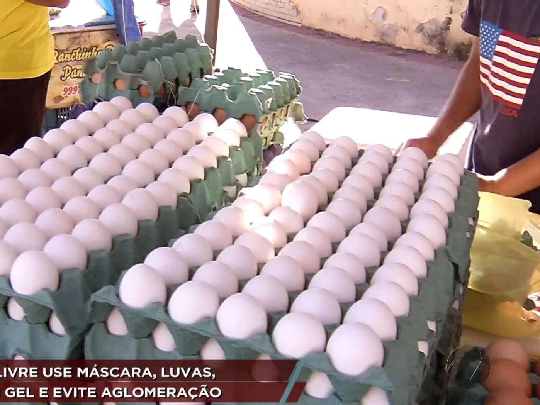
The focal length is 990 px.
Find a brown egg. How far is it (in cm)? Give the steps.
Position in the image: (507, 377)
Edges: (488, 371), (532, 384)
Size in the image = sqrt((532 - 488)^2 + (384 - 371)^2) = 46 px
Real size ≈ 4.4 cm
Distance = focal length * real size / size in the image = 990 * 4.4 / 46 = 94.7 cm
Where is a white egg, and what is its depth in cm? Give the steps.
Position in the image: (354, 345)
Edges: (326, 343), (383, 355)
Size in the image = sqrt((383 - 326)^2 + (355 - 343)^2) = 58 px
Real size ≈ 4.4 cm
Distance = focal length * real size / size in the image = 990 * 4.4 / 58 = 75.1 cm
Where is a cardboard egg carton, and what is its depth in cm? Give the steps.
Position in the image: (349, 391)
Edges: (91, 358), (459, 314)
Size in the image = sqrt((459 - 91)^2 + (358 - 314)^2) = 371 px
Real size ≈ 29.6 cm
Distance = focal length * real size / size in the image = 990 * 29.6 / 371 = 79.0 cm
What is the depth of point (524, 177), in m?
1.244
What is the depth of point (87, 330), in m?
0.810
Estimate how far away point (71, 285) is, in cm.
81.6
